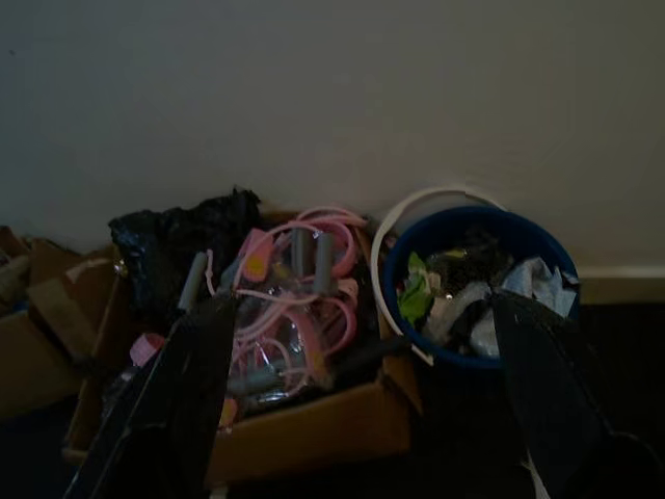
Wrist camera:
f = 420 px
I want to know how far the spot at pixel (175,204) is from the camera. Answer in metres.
It's about 0.907 metres away.

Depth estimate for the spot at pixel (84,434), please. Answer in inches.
It's roughly 26.0 inches from the lens.

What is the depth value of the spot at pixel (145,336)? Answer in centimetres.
About 69.5 centimetres from the camera.

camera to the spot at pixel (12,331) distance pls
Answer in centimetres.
Looks like 92.2 centimetres.

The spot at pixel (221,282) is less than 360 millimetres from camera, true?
no

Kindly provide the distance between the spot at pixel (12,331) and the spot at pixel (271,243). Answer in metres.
They're about 0.671 metres apart.

